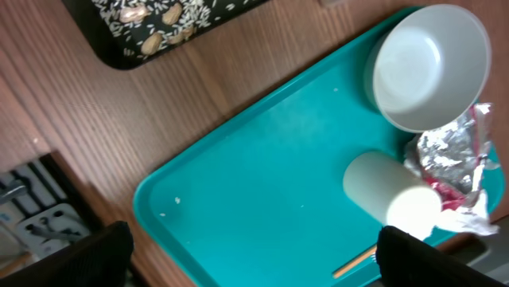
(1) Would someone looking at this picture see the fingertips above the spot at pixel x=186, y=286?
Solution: yes
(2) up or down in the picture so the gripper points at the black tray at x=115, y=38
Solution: up
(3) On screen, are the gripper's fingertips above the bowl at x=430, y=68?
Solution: no
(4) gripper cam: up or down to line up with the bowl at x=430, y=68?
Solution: up
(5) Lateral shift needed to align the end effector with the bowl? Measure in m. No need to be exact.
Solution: right by 0.20
